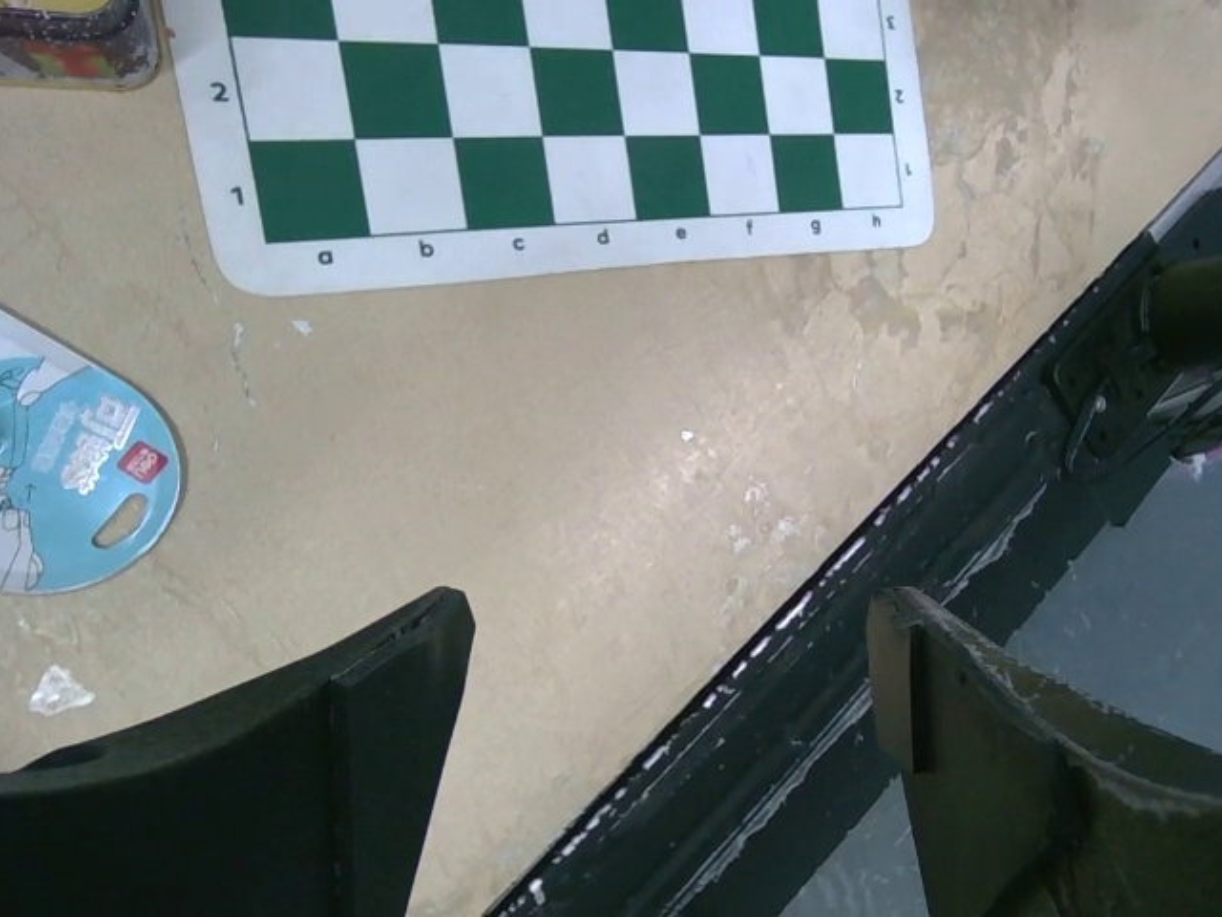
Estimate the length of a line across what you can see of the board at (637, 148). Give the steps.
Real size ~ 33.4 cm
Edges: (191, 148), (927, 148)
Size in the image = 927 - 191 = 736 px
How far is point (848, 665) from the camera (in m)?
0.421
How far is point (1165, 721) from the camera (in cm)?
52.3
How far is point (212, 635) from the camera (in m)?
0.302
